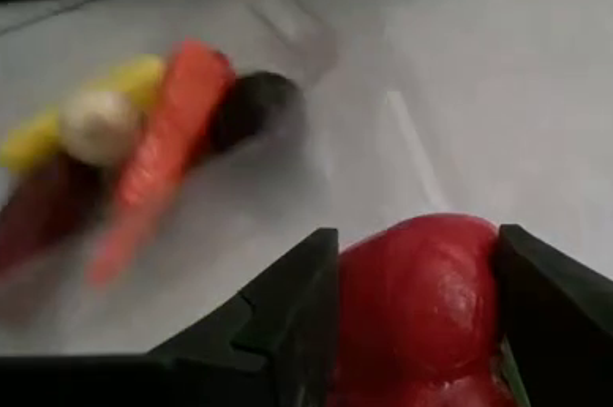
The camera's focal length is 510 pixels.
[request] What width must the gripper clear to close on the red fruit at (419,317)? Answer in m. Round it. Tell me briefly.
[reply] Maybe 0.03 metres.
